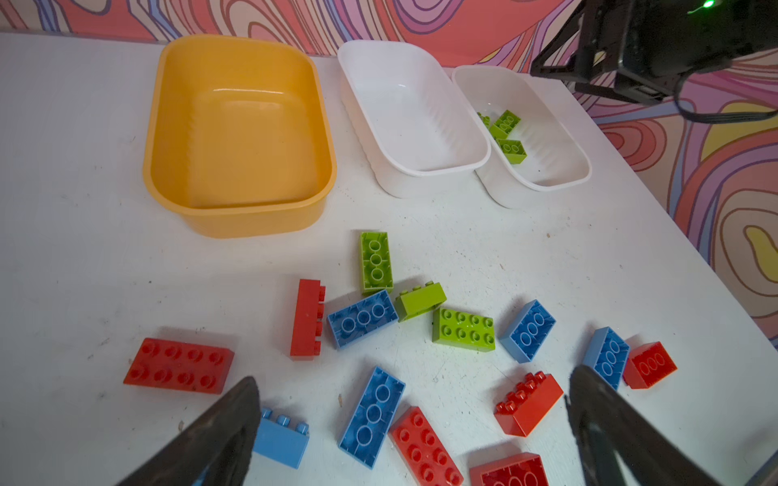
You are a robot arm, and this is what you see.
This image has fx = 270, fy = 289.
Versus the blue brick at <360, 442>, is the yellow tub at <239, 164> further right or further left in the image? left
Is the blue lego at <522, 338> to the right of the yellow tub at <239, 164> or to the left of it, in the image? right
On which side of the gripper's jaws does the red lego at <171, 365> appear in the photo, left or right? left
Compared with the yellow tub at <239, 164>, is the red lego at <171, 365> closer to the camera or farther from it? closer
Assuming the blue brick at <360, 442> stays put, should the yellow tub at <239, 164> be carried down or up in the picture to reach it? down
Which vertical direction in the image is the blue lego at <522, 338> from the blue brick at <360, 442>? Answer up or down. up
